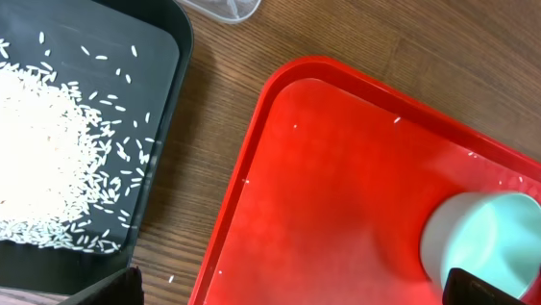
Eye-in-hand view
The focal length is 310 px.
Check the distance from my fingertips to the shallow black rectangular tray at [171, 58].
The shallow black rectangular tray at [171, 58] sits 18.7 centimeters from the gripper's fingertips.
